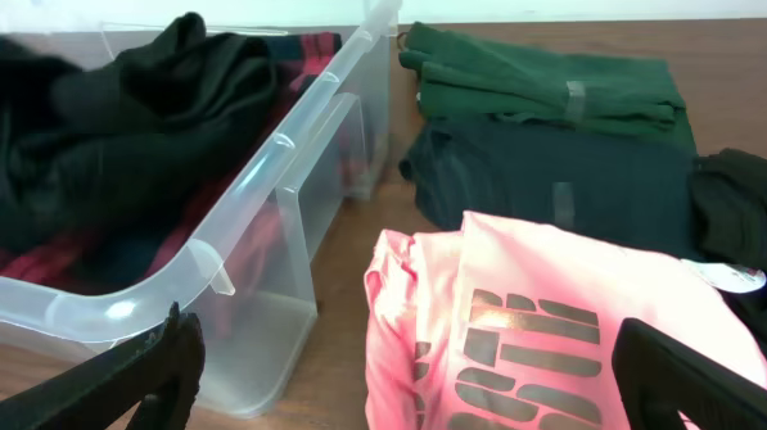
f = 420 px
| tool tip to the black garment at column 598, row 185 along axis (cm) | 19.1 |
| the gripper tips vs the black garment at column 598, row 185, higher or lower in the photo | lower |
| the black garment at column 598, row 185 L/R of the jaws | right |
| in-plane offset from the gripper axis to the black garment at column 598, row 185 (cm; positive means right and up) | [12.9, -3.8] |
